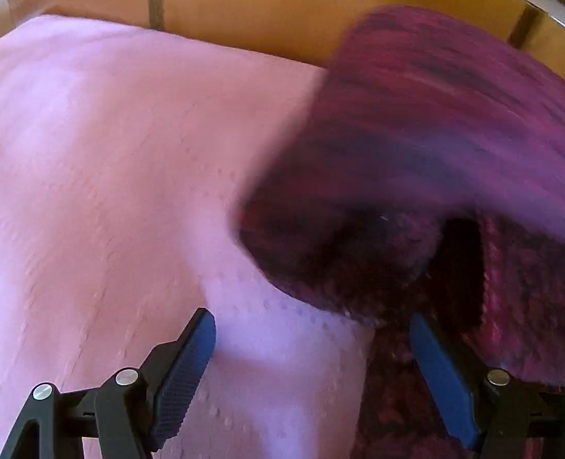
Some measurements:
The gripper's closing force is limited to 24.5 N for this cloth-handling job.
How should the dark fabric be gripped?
Pinch a loose fold gently, without catching the surface underneath.
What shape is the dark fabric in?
It is an irregular, bunched shape with rounded folds.
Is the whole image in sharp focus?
No, the upper part of the dark fabric is blurred.
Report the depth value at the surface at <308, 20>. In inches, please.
About 12.1 in from the camera.
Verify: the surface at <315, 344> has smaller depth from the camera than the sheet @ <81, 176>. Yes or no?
Yes.
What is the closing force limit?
24.5 N
